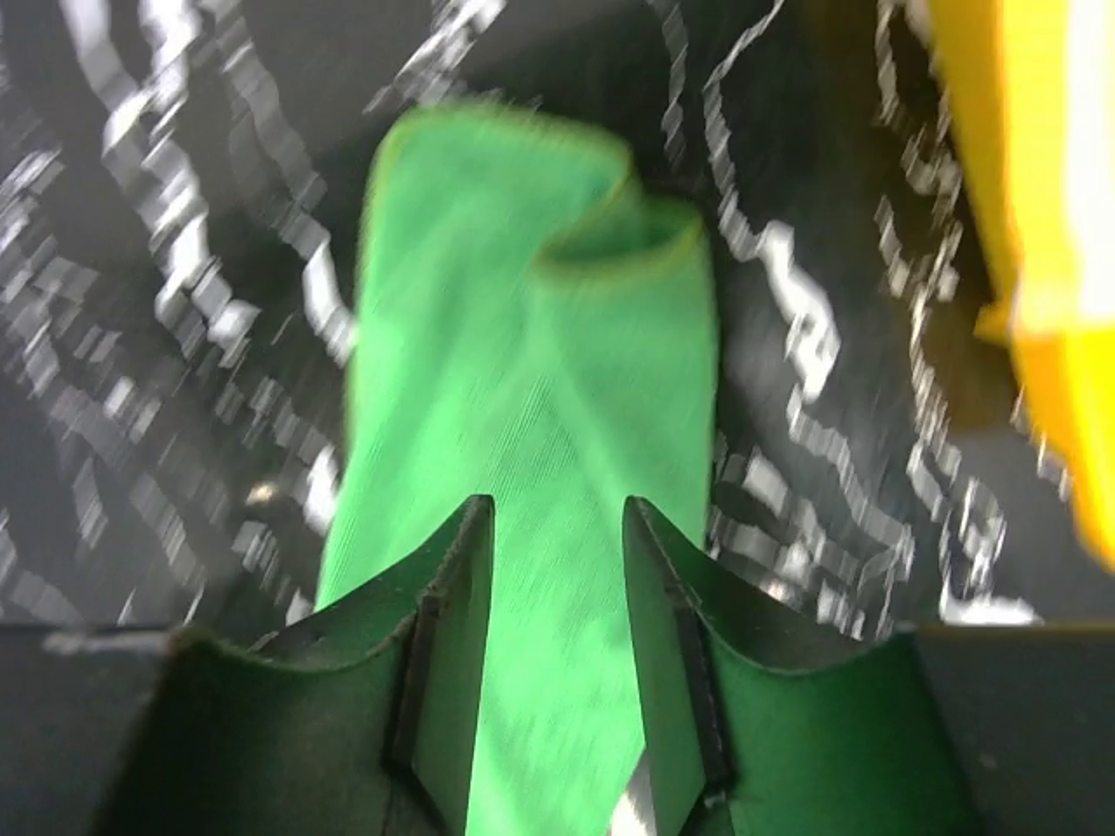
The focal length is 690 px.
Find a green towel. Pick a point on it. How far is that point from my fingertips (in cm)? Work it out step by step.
Where the fingertips would meet: at (556, 514), depth ≈ 14.9 cm
Green towel: at (535, 357), depth ≈ 21.6 cm
Forward = object depth - fingertip depth = 21.6 - 14.9 = 6.7 cm
Right of the fingertips ≈ -0.7 cm
Down from the fingertips ≈ -4.1 cm
Distance = √(forward² + right² + down²) = √(6.7² + (-0.7)² + (-4.1)²) = 7.9 cm
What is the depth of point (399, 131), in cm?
20.8
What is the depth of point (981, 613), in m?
0.231
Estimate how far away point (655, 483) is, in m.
0.222
